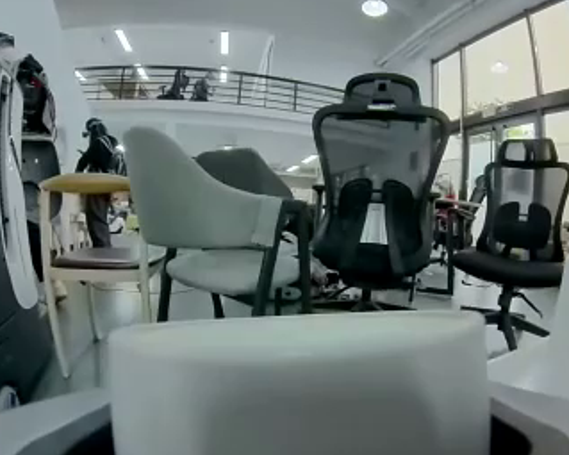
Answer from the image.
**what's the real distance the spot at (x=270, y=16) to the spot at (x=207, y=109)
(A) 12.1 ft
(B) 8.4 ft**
B

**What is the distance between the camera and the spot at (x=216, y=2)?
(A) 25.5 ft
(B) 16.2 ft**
B

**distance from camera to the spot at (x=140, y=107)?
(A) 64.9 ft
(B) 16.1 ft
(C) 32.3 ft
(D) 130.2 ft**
B

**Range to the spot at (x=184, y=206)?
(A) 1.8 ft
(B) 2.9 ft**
A

